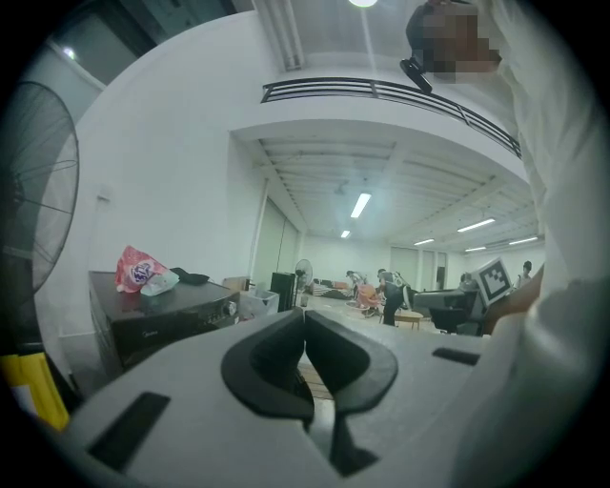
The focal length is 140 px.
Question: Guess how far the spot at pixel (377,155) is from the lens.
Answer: Seen from the camera, the spot at pixel (377,155) lies at a depth of 1.79 m.

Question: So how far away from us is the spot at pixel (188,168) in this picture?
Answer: In camera coordinates, the spot at pixel (188,168) has a depth of 0.99 m.

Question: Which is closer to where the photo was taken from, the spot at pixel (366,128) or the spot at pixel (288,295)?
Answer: In this photo, of the spot at pixel (366,128) and the spot at pixel (288,295), the one closer to the camera is the spot at pixel (366,128).

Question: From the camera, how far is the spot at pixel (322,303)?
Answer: The spot at pixel (322,303) sits 4.84 m from the camera.

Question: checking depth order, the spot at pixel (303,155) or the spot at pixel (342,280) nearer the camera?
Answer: Comparing the spot at pixel (303,155) and the spot at pixel (342,280), the smaller distance from the camera belongs to the spot at pixel (303,155).

